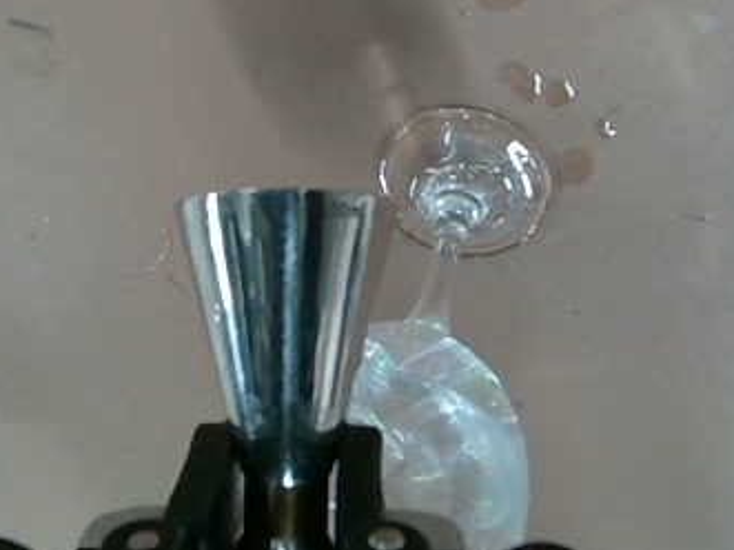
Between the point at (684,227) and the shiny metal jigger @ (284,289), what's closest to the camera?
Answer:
the shiny metal jigger @ (284,289)
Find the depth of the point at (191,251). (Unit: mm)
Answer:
154 millimetres
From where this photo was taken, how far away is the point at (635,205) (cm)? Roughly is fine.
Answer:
33 centimetres
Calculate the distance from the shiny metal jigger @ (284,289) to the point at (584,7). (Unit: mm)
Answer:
184 millimetres
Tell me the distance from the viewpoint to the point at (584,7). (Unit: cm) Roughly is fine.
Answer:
28 centimetres
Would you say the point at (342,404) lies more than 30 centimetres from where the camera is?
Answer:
no
